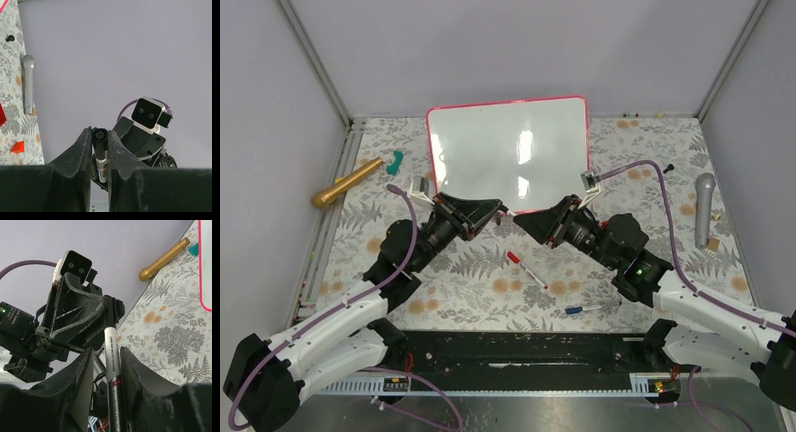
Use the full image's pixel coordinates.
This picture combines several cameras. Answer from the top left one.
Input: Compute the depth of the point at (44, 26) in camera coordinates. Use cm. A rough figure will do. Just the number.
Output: 80
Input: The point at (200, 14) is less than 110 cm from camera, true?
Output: Yes
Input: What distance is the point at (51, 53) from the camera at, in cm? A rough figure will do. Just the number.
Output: 80
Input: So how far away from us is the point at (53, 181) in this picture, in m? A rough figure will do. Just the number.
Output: 0.04
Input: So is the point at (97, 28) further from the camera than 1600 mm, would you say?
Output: No
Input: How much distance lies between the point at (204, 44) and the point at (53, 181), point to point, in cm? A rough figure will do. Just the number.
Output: 91
